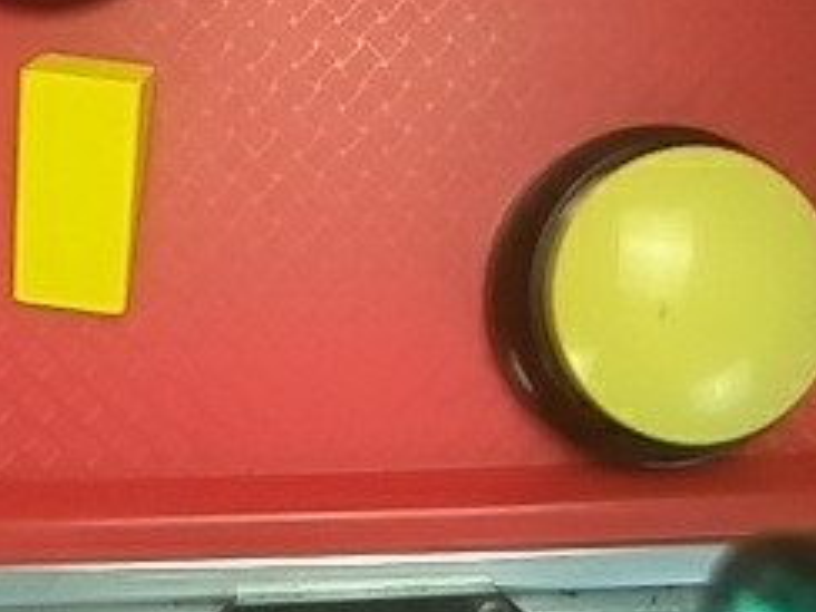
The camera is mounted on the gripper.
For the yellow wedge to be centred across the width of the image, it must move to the right.
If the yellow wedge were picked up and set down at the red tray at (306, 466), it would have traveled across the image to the right.
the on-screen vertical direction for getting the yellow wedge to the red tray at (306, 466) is down
